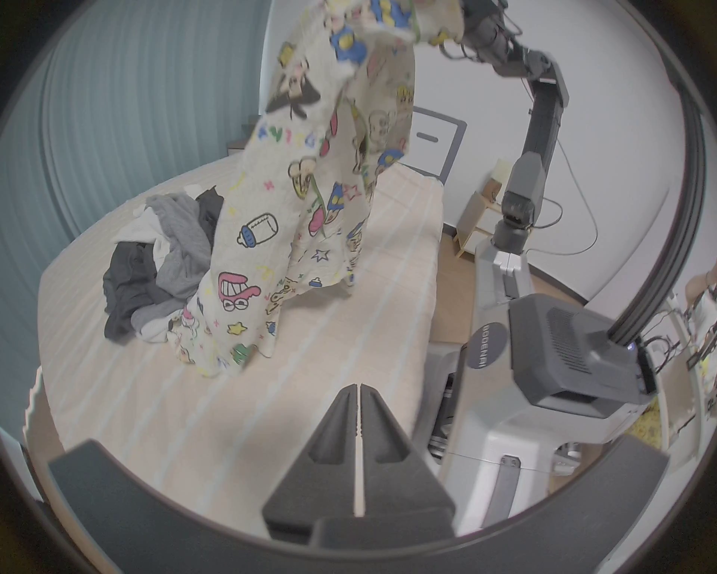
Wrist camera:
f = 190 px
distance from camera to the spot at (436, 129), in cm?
about 99 centimeters

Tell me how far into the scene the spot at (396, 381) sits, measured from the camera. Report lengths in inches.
about 12 inches

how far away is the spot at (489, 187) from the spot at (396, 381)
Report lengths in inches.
about 54 inches

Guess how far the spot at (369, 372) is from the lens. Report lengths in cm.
about 29 centimeters

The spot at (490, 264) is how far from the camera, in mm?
about 398 millimeters

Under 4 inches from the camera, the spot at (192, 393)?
no

